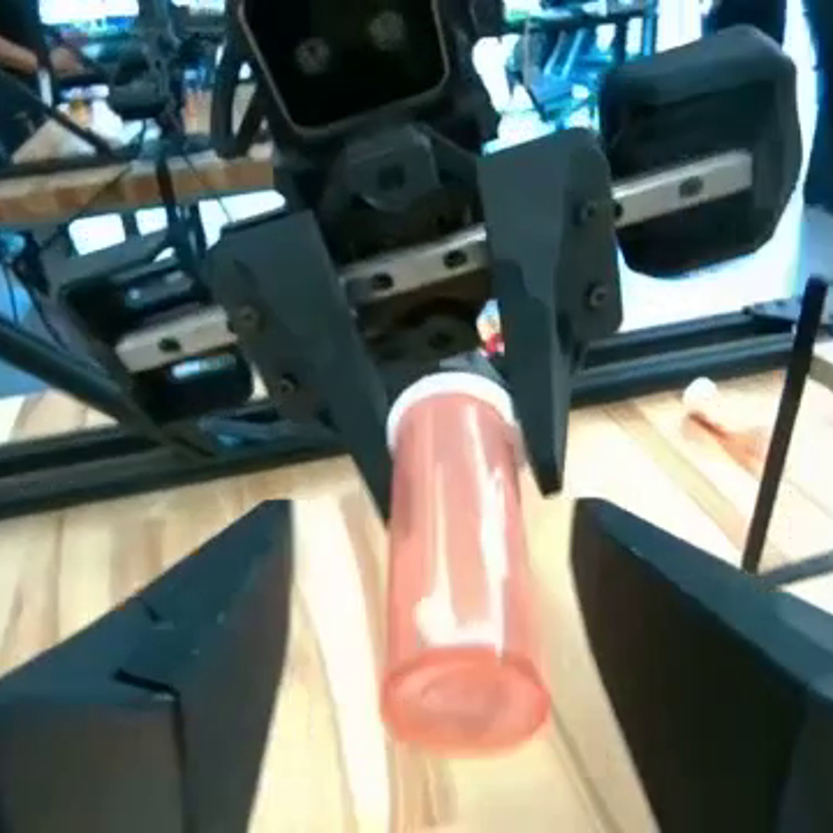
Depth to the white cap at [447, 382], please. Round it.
about 14cm
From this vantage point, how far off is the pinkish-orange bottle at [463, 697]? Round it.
about 9cm
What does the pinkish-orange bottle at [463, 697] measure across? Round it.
about 2cm
